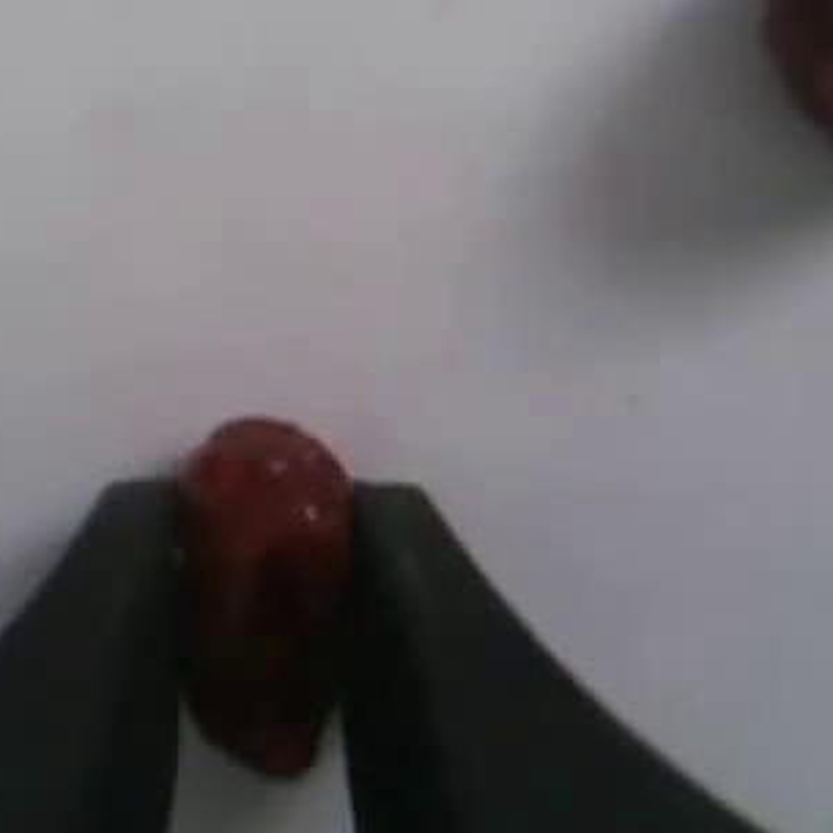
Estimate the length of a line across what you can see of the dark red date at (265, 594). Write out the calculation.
Real size ≈ 2.9 cm
Edges: (265, 417), (265, 774)
Apparent size = 774 - 417 = 357 px
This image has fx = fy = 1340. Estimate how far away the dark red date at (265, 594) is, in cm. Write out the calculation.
Distance from the camera = focal length * real size / apparent size = 1340 * 2.9 / 357 = 10.9 cm
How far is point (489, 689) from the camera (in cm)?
8.3
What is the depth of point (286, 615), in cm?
10.7
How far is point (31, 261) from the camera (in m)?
0.127
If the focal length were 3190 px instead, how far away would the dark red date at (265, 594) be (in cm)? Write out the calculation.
Distance from the camera = focal length * real size / apparent size = 3190 * 2.9 / 357 = 25.9 cm
